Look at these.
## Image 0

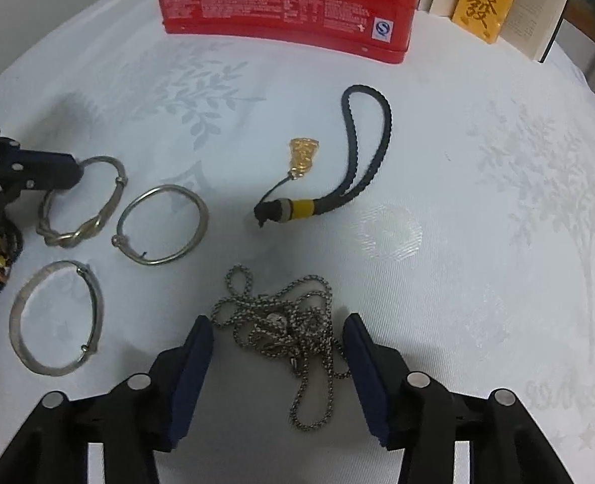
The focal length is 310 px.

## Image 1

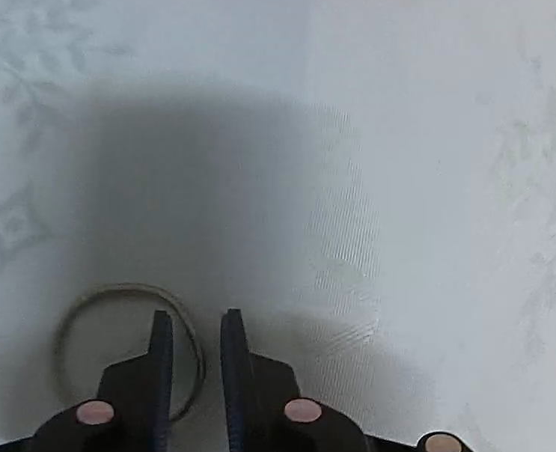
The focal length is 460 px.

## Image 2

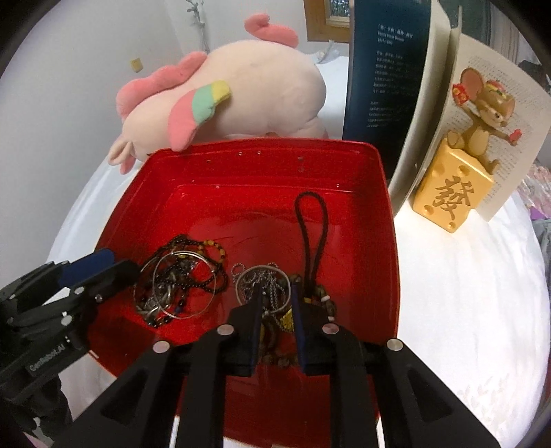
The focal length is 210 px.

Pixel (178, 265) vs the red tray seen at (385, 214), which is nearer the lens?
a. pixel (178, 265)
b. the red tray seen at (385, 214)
b
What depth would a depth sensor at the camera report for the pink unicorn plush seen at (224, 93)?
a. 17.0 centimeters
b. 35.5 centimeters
a
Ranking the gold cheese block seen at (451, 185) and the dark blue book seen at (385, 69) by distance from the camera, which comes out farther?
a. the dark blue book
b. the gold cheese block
b
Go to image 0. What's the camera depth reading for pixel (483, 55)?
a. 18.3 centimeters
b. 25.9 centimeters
b
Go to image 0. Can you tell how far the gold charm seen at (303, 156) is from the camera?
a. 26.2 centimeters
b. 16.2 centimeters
b
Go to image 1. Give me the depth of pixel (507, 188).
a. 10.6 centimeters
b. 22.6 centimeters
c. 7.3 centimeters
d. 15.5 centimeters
d
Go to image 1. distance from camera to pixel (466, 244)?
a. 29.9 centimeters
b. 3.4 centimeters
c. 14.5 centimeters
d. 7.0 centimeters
c
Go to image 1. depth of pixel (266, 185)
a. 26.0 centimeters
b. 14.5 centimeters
b
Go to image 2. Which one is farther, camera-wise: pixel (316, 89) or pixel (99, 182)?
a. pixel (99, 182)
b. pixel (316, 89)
a
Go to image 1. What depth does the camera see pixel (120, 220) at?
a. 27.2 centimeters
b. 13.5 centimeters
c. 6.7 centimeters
b
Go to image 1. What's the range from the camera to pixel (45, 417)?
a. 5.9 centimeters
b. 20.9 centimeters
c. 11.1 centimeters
c
